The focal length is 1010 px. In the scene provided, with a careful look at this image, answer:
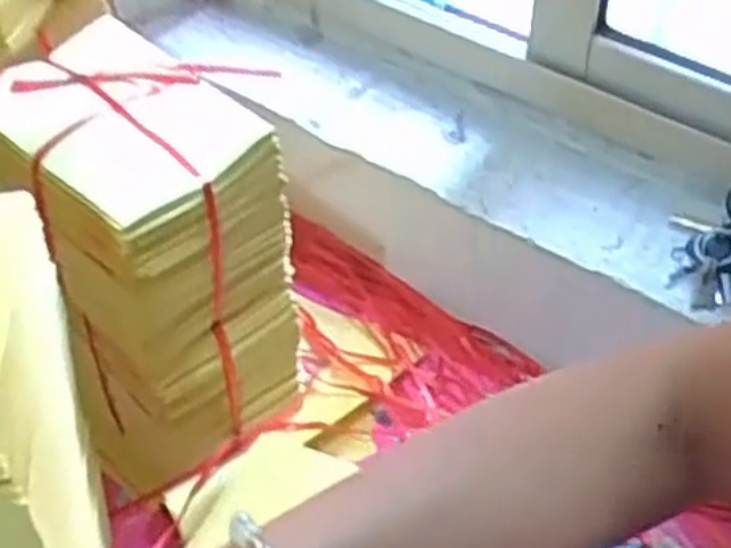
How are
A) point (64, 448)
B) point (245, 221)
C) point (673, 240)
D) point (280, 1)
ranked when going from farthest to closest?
point (280, 1), point (673, 240), point (245, 221), point (64, 448)

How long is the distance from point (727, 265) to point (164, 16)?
605 millimetres

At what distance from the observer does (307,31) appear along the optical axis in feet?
3.21

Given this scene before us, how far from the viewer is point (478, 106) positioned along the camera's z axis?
0.85 meters

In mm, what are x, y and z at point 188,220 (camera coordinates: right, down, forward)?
(-104, -32, 608)

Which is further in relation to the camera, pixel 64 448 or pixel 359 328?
pixel 359 328

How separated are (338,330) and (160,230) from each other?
0.946 ft

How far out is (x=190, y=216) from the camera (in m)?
0.61

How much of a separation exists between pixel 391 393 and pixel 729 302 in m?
0.26

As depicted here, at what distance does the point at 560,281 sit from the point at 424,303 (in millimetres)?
149

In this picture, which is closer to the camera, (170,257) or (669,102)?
(170,257)

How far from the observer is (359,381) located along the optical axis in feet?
2.60

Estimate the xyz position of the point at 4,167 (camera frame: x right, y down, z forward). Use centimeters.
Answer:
(-23.0, -6.8, 67.1)

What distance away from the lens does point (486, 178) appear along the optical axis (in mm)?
790

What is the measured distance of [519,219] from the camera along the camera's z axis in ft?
2.48

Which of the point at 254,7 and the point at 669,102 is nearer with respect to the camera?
the point at 669,102

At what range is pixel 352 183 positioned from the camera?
854 mm

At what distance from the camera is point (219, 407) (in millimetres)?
724

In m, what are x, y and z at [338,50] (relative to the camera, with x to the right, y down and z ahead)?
(-0.024, -0.205, 0.938)

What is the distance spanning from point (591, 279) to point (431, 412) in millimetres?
155

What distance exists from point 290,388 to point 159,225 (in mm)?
224

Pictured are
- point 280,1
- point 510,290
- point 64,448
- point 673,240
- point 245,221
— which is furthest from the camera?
point 280,1

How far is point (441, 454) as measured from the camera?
32.9 cm
